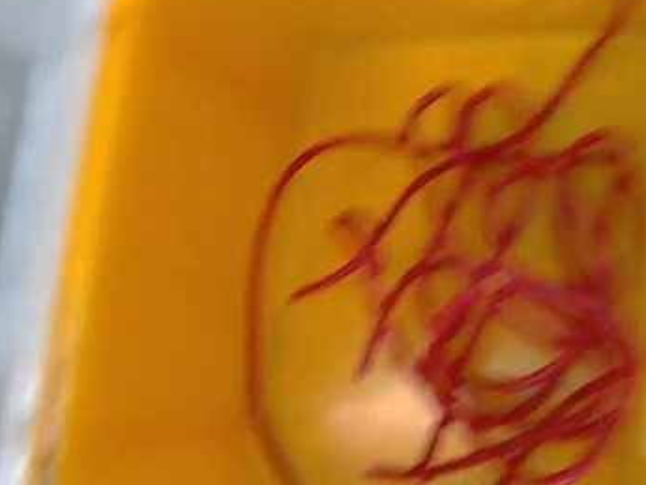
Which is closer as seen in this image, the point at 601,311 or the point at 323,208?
the point at 601,311

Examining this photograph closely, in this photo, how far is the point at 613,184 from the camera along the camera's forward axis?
18.0cm

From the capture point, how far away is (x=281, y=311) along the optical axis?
21.1 cm

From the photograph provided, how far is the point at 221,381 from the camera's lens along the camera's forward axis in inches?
7.59

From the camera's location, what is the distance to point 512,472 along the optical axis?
0.180m

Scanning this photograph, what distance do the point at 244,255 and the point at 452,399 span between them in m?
0.066

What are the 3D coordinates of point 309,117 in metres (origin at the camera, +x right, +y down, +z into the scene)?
(-0.004, -0.036, 0.213)

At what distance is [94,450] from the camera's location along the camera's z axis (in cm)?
15.1

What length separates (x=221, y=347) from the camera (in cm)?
19.1

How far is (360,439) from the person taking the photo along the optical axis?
7.79 inches

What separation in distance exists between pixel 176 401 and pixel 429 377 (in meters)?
0.065

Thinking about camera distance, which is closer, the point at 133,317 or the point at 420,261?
the point at 133,317

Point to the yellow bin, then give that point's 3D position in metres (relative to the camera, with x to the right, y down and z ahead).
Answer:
[160, 171], at (-0.036, -0.016, 0.162)

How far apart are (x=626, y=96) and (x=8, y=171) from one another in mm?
211

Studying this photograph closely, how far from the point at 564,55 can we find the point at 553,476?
0.343ft

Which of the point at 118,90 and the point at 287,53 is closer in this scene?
the point at 118,90

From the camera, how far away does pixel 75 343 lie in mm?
147

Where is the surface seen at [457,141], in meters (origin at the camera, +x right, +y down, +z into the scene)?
(0.036, -0.027, 0.195)
